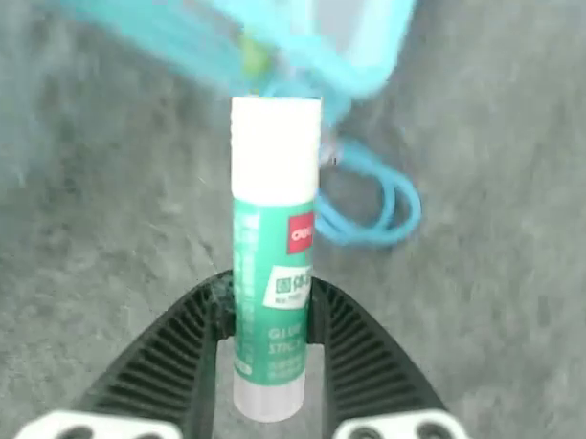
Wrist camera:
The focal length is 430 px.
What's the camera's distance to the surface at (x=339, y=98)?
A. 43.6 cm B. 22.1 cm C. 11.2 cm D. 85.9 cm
B
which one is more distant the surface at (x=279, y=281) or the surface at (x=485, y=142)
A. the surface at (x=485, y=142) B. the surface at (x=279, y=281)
A
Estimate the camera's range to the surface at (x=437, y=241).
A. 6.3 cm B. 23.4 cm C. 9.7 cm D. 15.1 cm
B
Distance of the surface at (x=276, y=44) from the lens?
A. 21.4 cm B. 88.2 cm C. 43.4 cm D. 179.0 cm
A
